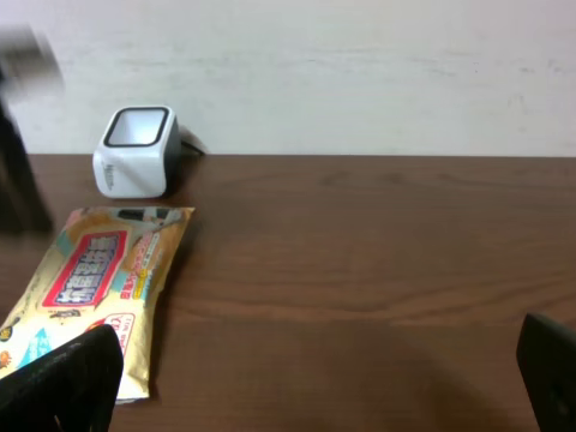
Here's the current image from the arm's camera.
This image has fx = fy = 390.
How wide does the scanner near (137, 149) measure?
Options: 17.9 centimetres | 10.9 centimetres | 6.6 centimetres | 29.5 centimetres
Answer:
10.9 centimetres
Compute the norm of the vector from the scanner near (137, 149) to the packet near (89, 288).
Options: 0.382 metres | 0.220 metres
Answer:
0.220 metres
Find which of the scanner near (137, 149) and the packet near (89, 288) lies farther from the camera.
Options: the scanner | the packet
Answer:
the scanner
